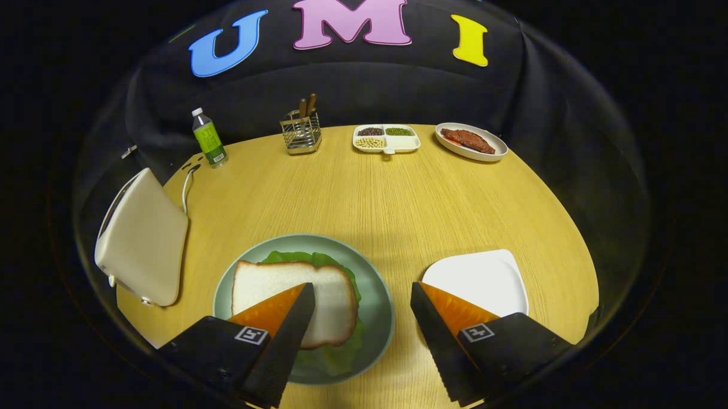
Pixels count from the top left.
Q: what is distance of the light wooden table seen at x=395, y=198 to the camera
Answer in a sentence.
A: The camera is separated from the light wooden table seen at x=395, y=198 by 31.0 centimetres.
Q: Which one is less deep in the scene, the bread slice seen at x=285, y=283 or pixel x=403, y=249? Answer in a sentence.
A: Depth-wise, of the bread slice seen at x=285, y=283 and pixel x=403, y=249, the nearer is the bread slice seen at x=285, y=283.
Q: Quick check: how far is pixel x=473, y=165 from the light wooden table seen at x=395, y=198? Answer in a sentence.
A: The estimated distance from the light wooden table seen at x=395, y=198 to pixel x=473, y=165 is 22.0 centimetres.
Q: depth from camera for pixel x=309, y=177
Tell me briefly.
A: The distance between the lens and pixel x=309, y=177 is 36.8 centimetres.
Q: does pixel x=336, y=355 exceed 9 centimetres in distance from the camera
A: yes
